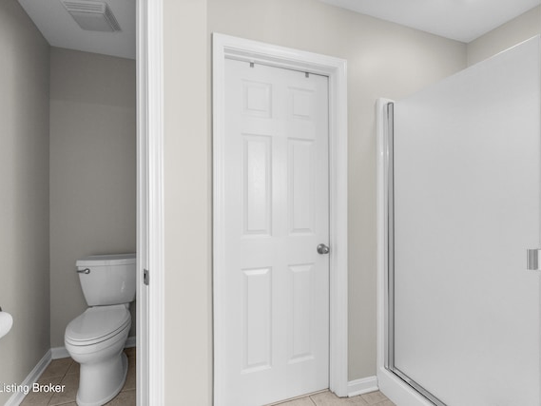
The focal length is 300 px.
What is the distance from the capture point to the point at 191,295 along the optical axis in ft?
4.10

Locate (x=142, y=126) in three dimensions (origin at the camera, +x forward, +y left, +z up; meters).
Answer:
(1.21, 0.53, 0.31)

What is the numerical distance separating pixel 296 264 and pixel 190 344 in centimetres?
84

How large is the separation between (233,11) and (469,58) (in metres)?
1.89

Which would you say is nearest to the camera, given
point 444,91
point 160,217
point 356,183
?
point 160,217

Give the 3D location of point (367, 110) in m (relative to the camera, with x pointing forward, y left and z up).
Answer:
(2.00, -0.65, 0.62)

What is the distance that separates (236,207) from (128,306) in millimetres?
1397

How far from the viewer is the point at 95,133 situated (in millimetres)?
2452

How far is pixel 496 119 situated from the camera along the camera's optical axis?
1.41 m

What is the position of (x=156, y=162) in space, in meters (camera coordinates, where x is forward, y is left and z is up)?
(1.18, 0.46, 0.16)

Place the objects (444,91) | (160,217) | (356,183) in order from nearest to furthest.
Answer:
(160,217) → (444,91) → (356,183)

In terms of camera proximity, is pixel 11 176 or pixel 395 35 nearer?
pixel 11 176

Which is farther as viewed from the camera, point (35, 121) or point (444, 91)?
point (35, 121)

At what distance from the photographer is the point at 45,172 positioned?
224 centimetres

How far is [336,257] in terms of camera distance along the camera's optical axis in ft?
6.25

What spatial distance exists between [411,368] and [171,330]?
1.52 metres

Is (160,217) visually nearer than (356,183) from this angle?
Yes

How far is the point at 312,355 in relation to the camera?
1919 mm

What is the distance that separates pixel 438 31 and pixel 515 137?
1.31 meters

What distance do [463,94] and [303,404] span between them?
1.97m

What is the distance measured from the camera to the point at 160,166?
1.18 metres

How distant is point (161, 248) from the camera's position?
1.19 m

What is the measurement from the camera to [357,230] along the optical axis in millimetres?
1971
